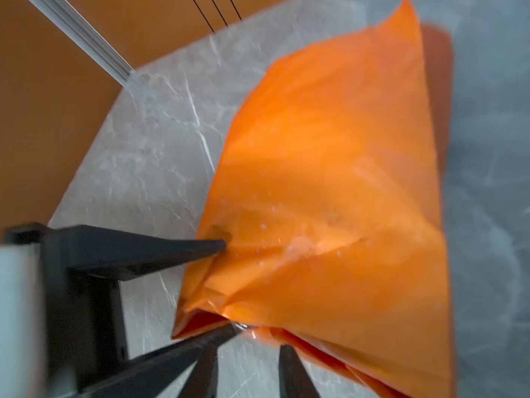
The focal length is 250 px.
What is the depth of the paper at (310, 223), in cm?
13.5
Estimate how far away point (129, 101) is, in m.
0.60
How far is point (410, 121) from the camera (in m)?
0.12
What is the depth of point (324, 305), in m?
0.11
